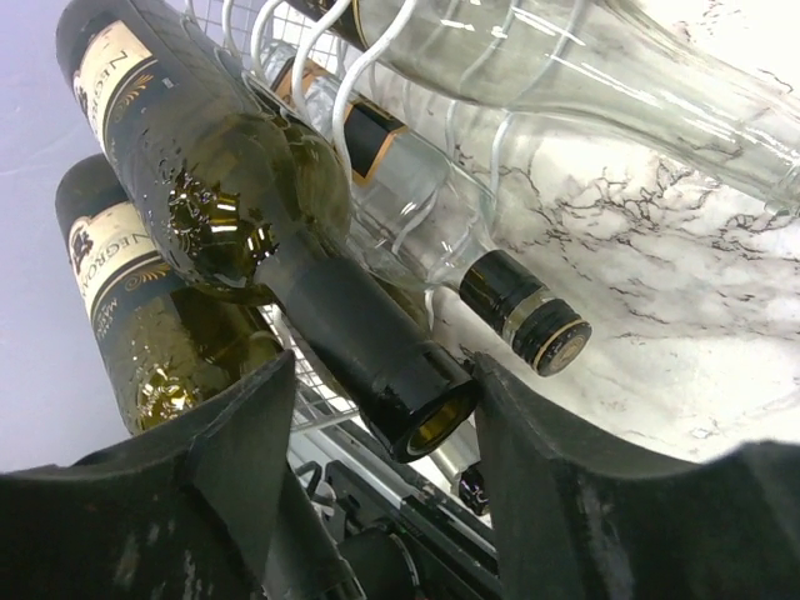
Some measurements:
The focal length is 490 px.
How far does the hand need to go straight ahead to be even with the green wine bottle at (176, 344)?
[A] 8.1 centimetres
[B] 1.9 centimetres
[C] 3.9 centimetres
[D] 16.7 centimetres
C
How far should the hand move laterally to line up with the green wine bottle at (176, 344)?
[A] 9.0 centimetres left
[B] 9.0 centimetres right
A
